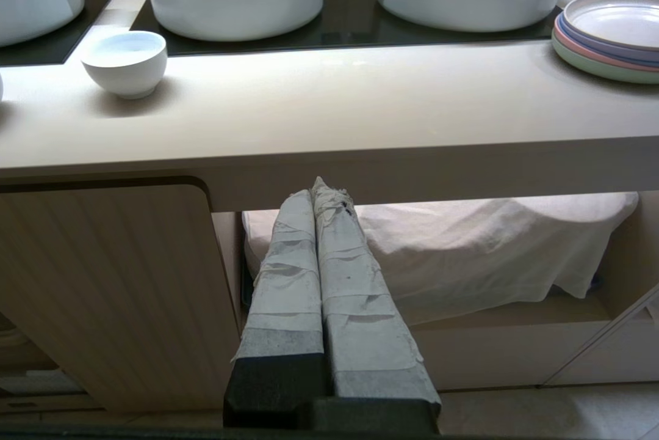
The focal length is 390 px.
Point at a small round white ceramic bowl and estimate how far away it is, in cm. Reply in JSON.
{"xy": [121, 47], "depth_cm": 54.7}
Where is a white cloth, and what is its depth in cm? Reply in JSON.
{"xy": [473, 255], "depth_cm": 74.7}
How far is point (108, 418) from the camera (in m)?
1.091
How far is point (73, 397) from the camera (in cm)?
103.3
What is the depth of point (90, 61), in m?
0.507
